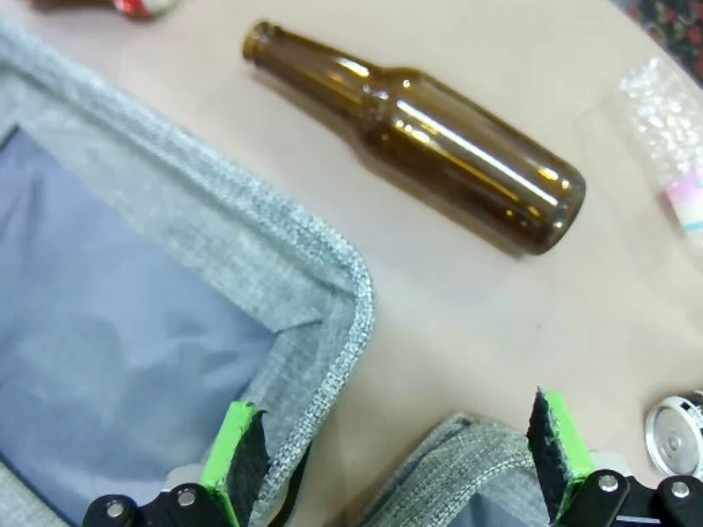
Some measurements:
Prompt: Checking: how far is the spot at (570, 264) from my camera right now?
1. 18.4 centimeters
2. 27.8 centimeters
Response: 2

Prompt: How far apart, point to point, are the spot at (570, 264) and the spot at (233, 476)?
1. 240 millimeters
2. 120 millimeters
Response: 1

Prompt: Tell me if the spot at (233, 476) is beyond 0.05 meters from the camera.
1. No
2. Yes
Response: 2

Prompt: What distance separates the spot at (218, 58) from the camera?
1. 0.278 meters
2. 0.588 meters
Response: 1

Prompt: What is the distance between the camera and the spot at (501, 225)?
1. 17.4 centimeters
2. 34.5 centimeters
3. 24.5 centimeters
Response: 3

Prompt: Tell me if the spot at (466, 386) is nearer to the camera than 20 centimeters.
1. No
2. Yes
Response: 1

